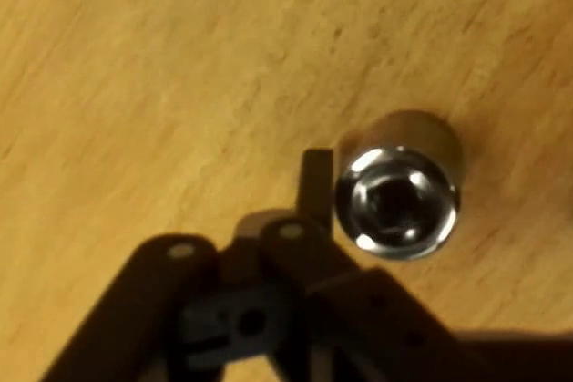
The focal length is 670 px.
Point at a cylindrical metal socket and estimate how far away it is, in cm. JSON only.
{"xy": [399, 180], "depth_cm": 14.5}
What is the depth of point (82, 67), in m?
0.180
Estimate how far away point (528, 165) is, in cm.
16.1
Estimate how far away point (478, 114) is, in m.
0.160
